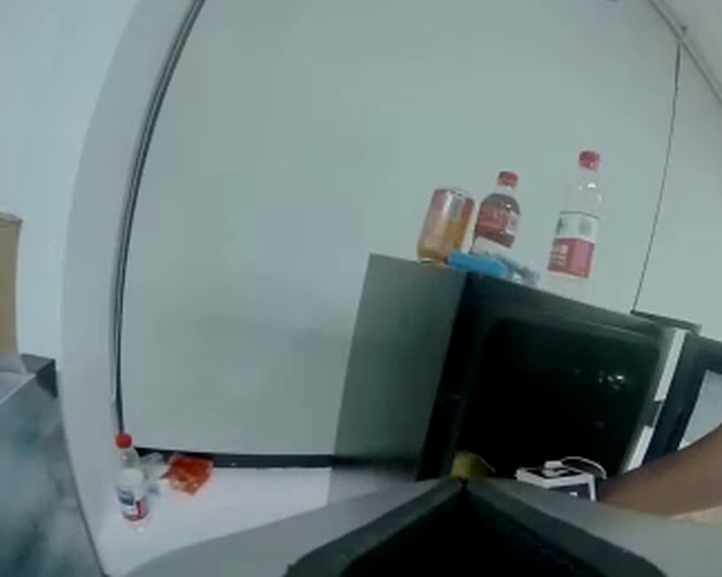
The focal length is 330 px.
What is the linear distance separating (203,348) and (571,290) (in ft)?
2.526

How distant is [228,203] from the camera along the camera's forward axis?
29.63 inches

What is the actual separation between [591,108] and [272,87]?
1.025 metres

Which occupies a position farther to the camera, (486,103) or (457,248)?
(486,103)

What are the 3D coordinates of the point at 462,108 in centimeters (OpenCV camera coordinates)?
(24.8, -49.6, 82.9)

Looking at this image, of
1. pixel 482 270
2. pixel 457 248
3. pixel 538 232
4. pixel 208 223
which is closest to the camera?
pixel 482 270

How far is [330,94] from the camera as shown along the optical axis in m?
0.758

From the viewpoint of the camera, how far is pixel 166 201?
2.367 ft

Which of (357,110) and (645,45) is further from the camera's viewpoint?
(645,45)

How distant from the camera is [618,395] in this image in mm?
380

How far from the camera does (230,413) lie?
2.680ft

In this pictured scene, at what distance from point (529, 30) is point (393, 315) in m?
1.053

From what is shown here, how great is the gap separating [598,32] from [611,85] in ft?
0.712

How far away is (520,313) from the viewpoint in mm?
271

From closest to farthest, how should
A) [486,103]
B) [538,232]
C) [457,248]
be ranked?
[457,248] → [486,103] → [538,232]

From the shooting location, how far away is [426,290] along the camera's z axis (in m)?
0.324

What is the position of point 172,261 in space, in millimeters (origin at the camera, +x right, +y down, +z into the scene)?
(-415, -61, 743)

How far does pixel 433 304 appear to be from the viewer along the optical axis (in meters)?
0.302

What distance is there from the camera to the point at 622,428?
1.232 ft

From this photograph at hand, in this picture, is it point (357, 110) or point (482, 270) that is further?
point (357, 110)

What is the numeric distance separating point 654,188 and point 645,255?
312 millimetres

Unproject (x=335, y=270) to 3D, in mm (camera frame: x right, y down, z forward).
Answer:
(-61, -42, 826)

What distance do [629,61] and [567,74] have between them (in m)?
0.439
